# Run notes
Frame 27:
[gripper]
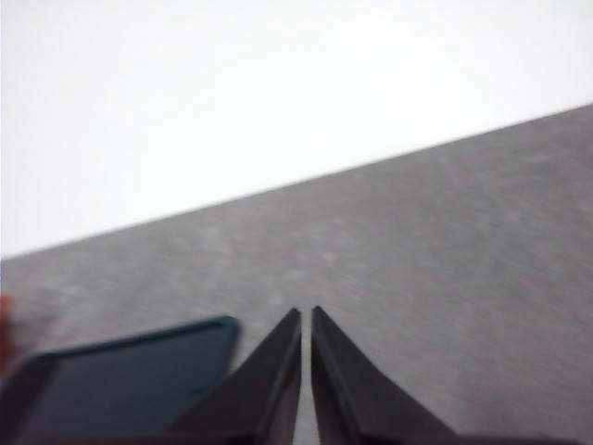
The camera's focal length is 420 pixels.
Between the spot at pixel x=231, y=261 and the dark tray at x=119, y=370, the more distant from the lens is the spot at pixel x=231, y=261.
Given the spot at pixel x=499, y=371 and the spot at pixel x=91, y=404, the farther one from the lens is the spot at pixel x=91, y=404.
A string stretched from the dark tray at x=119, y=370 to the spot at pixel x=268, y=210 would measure 0.330 metres.
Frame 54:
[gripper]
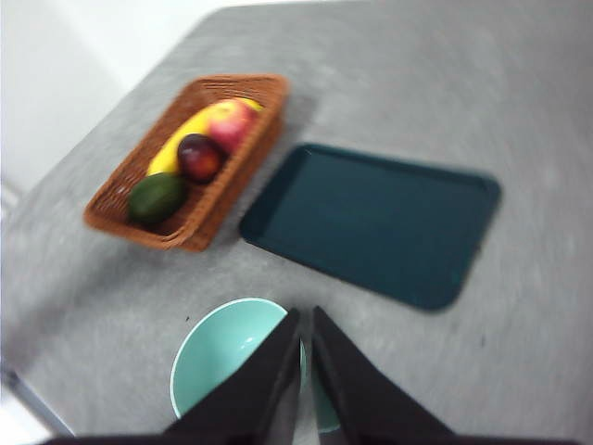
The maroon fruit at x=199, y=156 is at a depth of 0.535 metres.
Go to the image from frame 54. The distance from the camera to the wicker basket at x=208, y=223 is 0.500 metres.
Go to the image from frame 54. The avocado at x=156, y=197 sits 0.527 metres from the camera.
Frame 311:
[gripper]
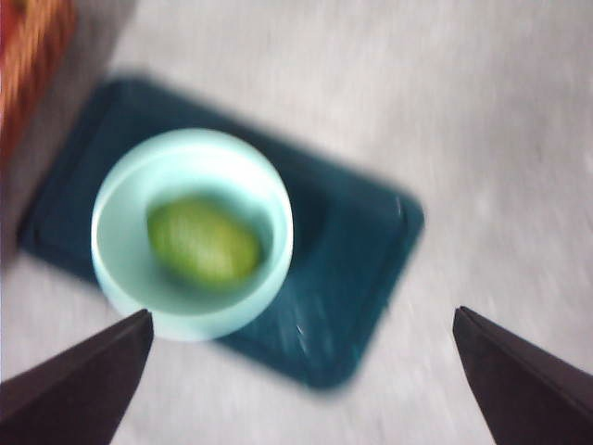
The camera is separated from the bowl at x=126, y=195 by 0.251 metres.
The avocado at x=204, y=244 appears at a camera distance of 0.254 metres.
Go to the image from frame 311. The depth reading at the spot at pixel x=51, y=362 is 0.091 metres.
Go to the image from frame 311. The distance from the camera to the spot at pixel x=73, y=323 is 0.301 metres.
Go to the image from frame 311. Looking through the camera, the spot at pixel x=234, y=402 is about 0.295 metres away.
